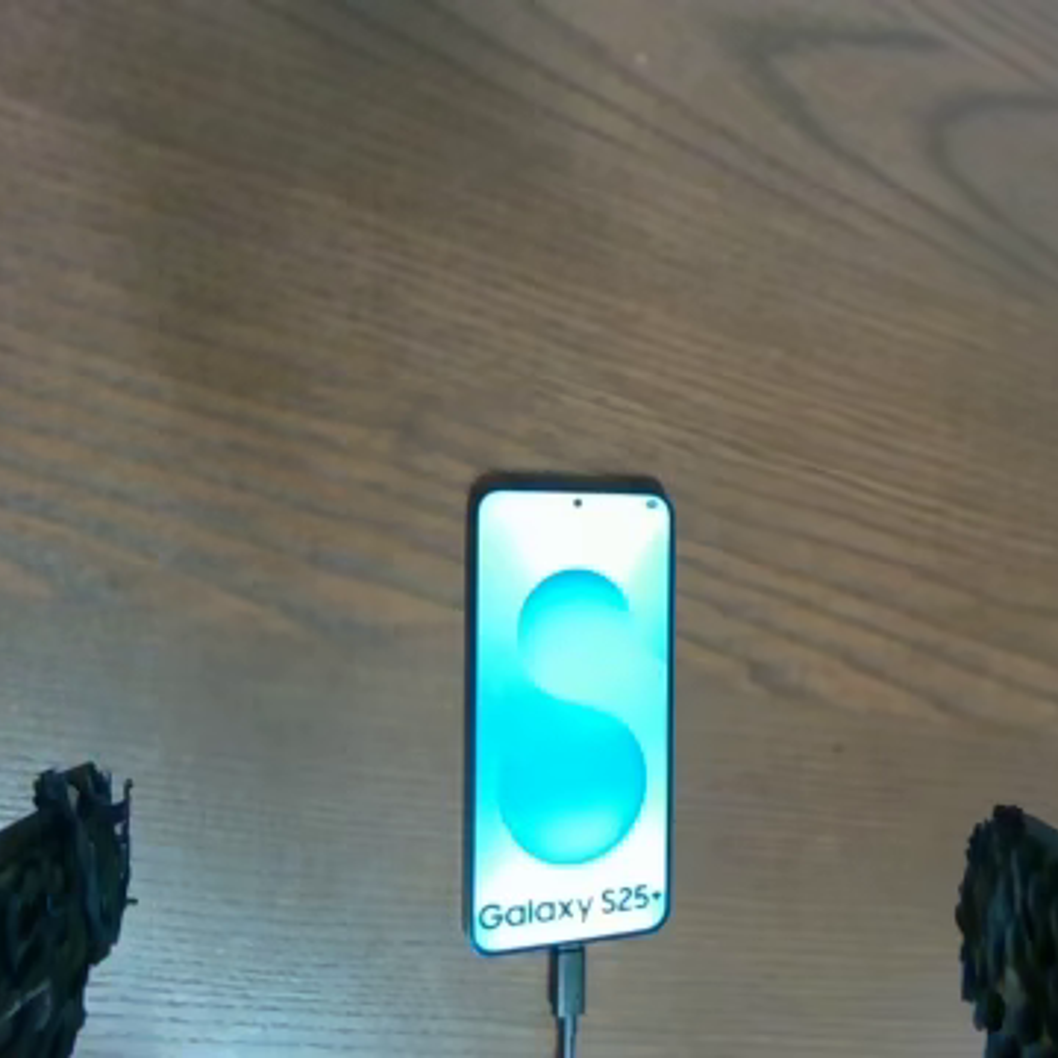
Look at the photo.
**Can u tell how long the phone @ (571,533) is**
160 millimeters

